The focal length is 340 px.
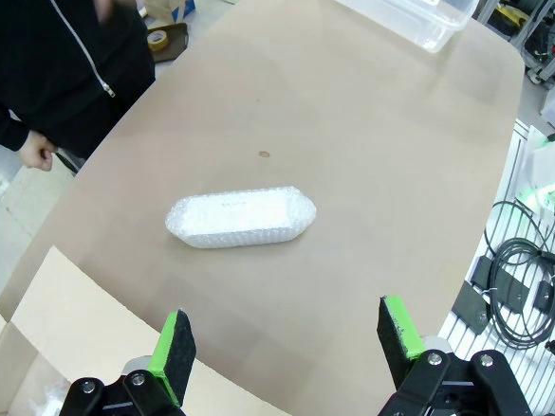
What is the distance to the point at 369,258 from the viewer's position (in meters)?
0.46

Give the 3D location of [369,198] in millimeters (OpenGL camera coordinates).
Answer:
(134, 14, -489)

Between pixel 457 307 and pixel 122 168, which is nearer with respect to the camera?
pixel 122 168

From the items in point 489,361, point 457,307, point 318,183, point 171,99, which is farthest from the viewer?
point 457,307

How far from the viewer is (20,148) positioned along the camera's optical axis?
0.53 m

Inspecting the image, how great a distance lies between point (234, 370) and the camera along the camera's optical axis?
414 mm

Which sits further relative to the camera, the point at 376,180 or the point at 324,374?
the point at 376,180

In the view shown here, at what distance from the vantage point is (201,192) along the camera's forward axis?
1.592 ft

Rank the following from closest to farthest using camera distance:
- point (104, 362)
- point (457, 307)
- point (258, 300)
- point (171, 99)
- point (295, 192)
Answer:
point (104, 362), point (295, 192), point (258, 300), point (171, 99), point (457, 307)

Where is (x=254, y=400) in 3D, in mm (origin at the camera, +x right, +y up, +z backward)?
(-22, -195, -310)

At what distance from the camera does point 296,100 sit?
21.08 inches

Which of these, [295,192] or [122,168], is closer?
[295,192]

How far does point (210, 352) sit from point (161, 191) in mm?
240

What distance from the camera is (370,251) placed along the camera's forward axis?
0.47 meters

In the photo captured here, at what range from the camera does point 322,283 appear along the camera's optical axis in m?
0.45

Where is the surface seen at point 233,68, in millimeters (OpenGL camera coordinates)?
(-74, 240, -554)

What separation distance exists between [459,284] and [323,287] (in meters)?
0.21

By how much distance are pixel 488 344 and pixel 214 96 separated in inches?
27.31

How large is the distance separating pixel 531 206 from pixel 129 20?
0.92 meters

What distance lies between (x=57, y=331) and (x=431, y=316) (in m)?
0.49

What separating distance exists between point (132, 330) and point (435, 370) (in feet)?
1.06

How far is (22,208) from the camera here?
53.91 inches

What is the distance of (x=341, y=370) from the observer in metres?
0.42
